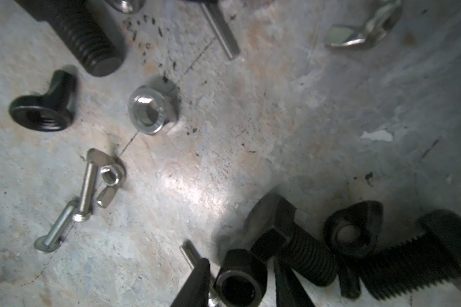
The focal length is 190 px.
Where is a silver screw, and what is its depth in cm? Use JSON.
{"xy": [46, 244], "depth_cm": 11.4}
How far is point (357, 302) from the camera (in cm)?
9.2
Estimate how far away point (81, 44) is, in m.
0.077
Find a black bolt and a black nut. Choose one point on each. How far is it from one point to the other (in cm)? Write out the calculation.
Black bolt: at (450, 252), depth ~ 6.3 cm
Black nut: at (243, 273), depth ~ 8.2 cm
Difference across the image ~ 7.2 cm
Depth difference = 8.2 - 6.3 = 1.9 cm
Distance = sqrt(difference across the image**2 + depth difference**2) = sqrt(7.2**2 + 1.9**2) = 7.4 cm
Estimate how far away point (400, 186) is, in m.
0.078
